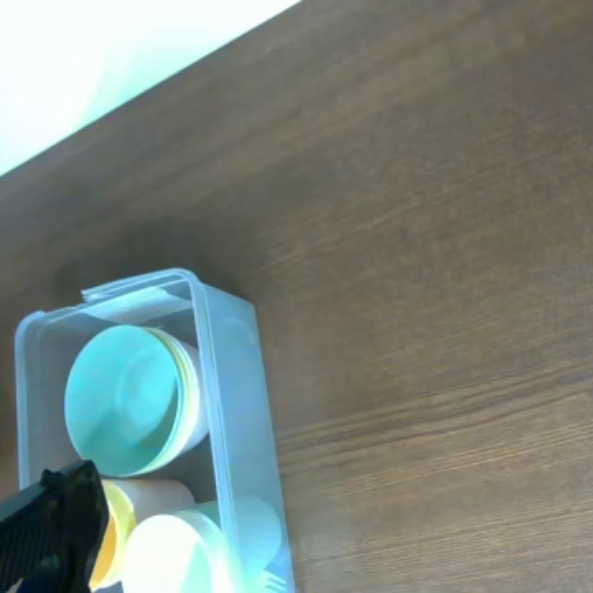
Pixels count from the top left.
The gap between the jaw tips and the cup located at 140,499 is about 14 in.
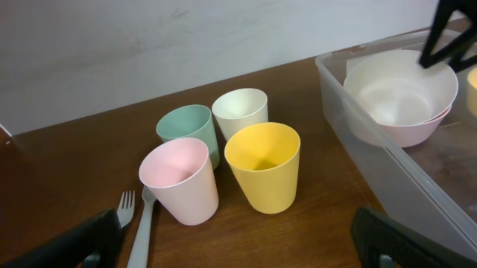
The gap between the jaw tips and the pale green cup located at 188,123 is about 11 in.
